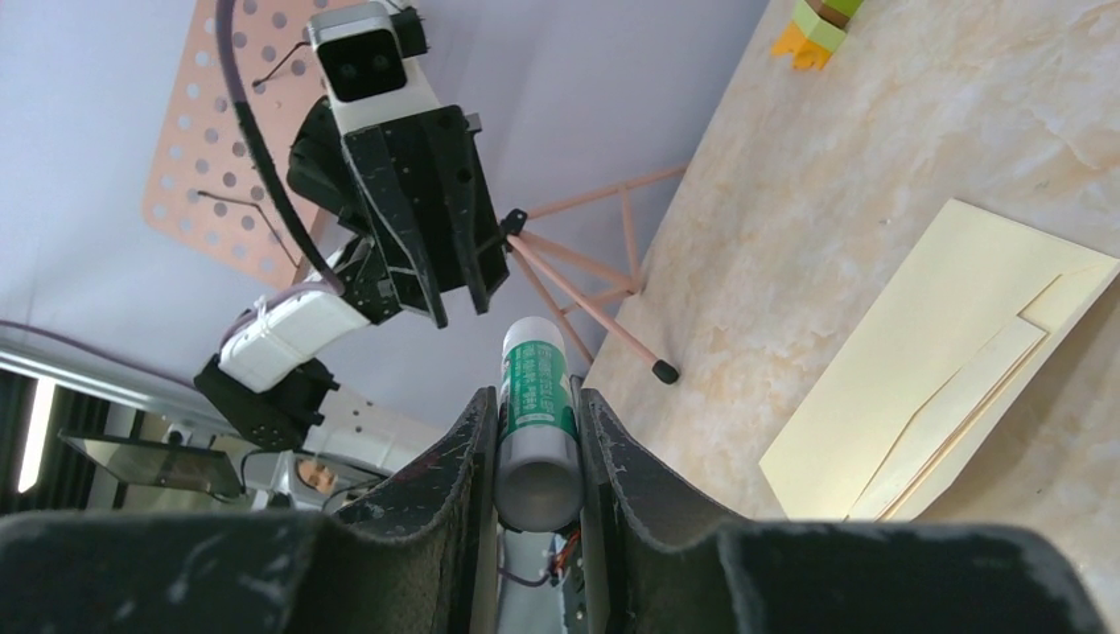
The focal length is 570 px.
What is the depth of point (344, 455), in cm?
61.7
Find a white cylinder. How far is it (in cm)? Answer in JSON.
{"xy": [538, 481], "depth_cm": 11.5}
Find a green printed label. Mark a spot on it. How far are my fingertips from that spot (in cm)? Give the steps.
Where the fingertips would meet: pixel (545, 400), depth ≈ 14.9 cm
Green printed label: pixel (534, 373), depth ≈ 14.9 cm
Ahead = object depth - fingertip depth = 14.9 - 14.9 = 0.0 cm
Right of the fingertips ≈ -0.3 cm
Down from the fingertips ≈ -0.7 cm
Straight-line distance = √(ahead² + right² + down²) = √(0.0² + (-0.3)² + (-0.7)²) = 0.8 cm
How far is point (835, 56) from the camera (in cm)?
53.9
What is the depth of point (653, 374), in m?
0.680
